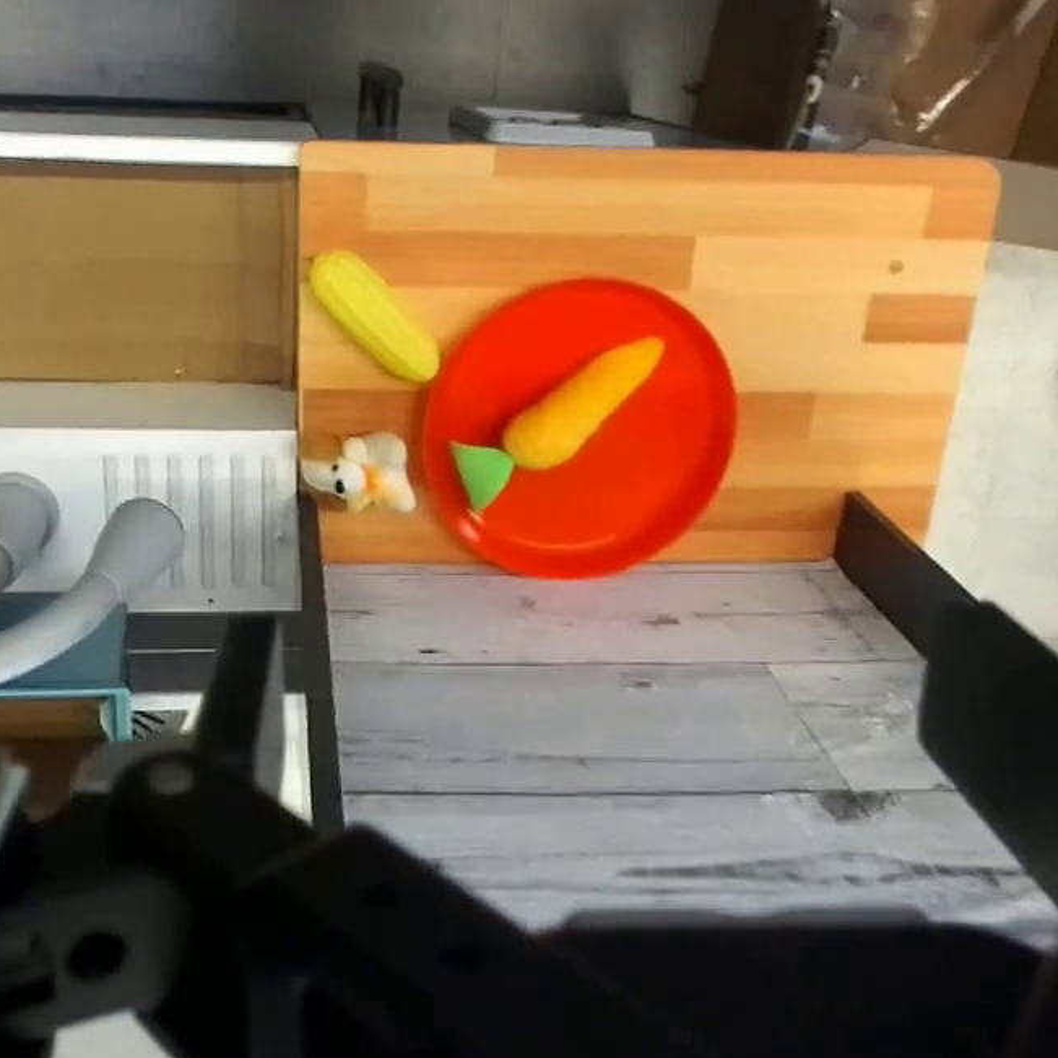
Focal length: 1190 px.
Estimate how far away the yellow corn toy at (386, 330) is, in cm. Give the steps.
Real span: about 9.3 cm
Opposite edges: (315, 255), (431, 378)
Apparent span = sqrt((431 - 315)^2 + (378 - 255)^2) = 169 px
Depth = focal length * real span / apparent span = 1190 * 9.3 / 169 = 65.5 cm
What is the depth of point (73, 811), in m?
0.119
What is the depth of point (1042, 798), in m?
0.135
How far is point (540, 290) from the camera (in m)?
0.673
